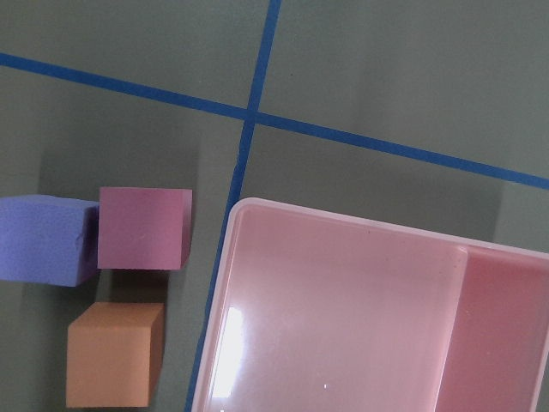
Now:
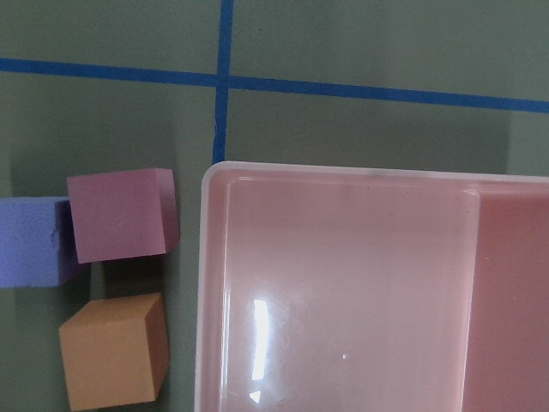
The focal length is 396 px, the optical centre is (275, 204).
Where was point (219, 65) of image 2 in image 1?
[250, 101]
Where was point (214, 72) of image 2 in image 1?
[245, 107]
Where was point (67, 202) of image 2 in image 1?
[95, 209]
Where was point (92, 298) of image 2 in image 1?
[97, 300]
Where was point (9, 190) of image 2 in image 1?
[34, 187]
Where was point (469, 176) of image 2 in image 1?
[465, 240]
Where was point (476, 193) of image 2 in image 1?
[465, 250]
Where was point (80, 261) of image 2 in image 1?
[99, 266]
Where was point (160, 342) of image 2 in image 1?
[158, 351]
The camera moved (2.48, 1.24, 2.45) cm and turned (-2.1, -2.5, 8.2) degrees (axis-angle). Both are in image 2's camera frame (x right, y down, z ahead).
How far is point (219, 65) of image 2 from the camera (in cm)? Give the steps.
Match in image 1: (250, 101)
Lens distortion: small
With the camera's turn undone = (250, 101) rotated by (2.1, 2.5, -8.2) degrees = (252, 89)
Shift in x = 252 - 219 = 33 px
Pixels from centre = 252 - 275 = -23 px
Depth = (focal length × move right - pixels from centre × move ahead) / shift = (396 × 2.48 - (-23) × 2.45) / 33 = (982.08 - (-56.35)) / 33 = 1038.43 / 33 = 31.5 cm
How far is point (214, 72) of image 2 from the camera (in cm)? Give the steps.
Match in image 1: (245, 107)
Lens distortion: small
With the camera's turn undone = (245, 107) rotated by (2.1, 2.5, -8.2) degrees = (247, 96)
Shift in x = 247 - 214 = 33 px
Pixels from centre = 247 - 275 = -28 px
Depth = (focal length × move right - pixels from centre × move ahead) / shift = (396 × 2.48 - (-28) × 2.45) / 33 = (982.08 - (-68.6)) / 33 = 1050.68 / 33 = 31.8 cm
